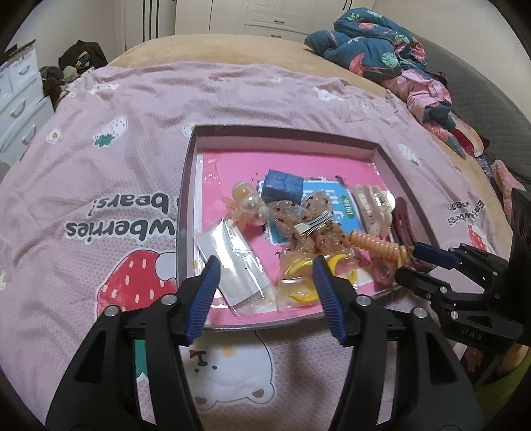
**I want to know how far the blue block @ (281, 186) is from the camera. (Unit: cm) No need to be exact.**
~21 cm

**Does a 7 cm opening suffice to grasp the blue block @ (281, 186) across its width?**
Yes

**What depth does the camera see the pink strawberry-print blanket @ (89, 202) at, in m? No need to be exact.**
~0.17 m

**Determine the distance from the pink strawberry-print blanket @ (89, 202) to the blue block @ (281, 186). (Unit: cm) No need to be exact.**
~23 cm

